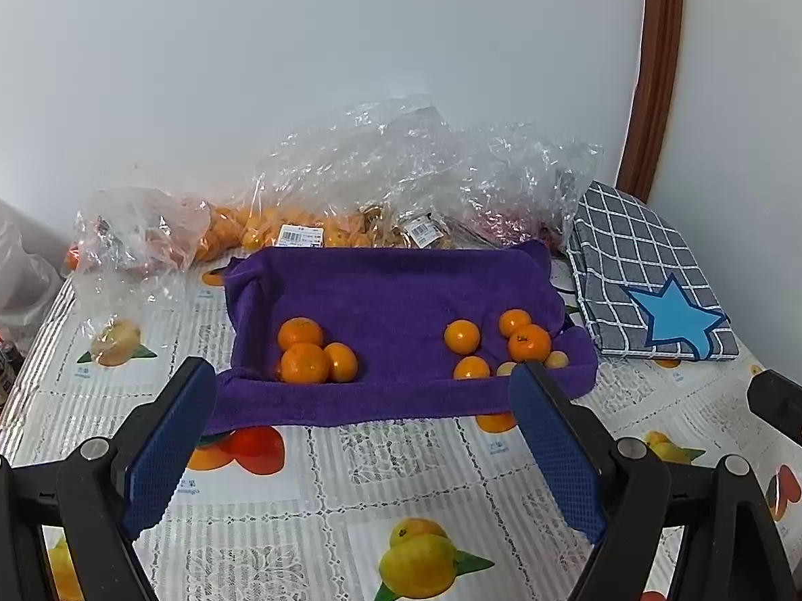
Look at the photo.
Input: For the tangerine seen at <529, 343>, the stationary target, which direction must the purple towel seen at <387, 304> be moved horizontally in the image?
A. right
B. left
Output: A
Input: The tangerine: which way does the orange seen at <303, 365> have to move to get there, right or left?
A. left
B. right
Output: B
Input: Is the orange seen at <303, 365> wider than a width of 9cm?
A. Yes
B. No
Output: B
